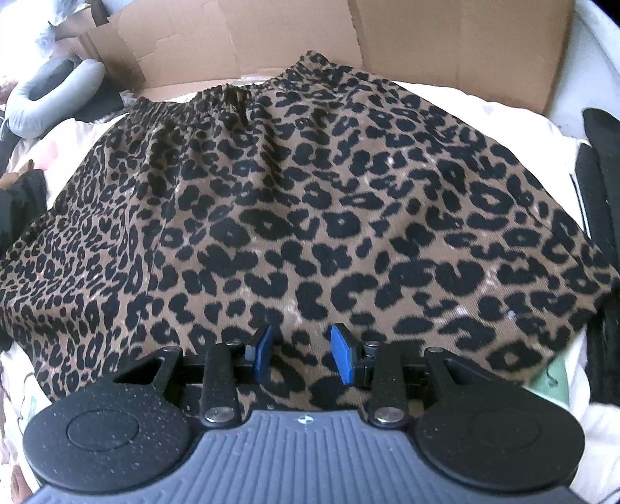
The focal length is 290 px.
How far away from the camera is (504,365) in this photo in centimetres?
13.1

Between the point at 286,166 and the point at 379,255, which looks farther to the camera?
the point at 286,166

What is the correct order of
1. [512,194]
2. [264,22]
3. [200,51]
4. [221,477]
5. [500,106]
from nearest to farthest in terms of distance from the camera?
[221,477]
[512,194]
[500,106]
[264,22]
[200,51]

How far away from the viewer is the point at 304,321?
0.17 m

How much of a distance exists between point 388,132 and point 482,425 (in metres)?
0.22

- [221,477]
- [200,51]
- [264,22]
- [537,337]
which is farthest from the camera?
[200,51]

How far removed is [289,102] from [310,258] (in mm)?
167

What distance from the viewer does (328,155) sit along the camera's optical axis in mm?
232

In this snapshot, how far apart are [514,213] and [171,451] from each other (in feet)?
0.72

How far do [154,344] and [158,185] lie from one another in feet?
0.51

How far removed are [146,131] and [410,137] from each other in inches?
12.78

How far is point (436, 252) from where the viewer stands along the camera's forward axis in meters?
0.17

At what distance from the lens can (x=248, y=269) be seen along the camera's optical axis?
0.638 feet

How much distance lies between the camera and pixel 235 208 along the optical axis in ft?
0.67

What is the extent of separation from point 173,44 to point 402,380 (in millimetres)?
602

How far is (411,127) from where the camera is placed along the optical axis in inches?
8.30

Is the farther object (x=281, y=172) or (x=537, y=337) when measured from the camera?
(x=281, y=172)

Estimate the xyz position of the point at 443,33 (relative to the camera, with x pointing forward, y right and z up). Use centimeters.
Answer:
(20.7, 14.1, 24.5)

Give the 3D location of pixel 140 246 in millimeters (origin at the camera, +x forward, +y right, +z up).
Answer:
(219, -146, 16)

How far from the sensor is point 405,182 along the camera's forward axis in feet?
0.63

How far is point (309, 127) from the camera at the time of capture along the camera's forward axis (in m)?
0.24

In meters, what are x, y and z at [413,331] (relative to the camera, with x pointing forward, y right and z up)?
(0.158, 0.060, -0.038)

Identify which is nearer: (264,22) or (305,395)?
(305,395)
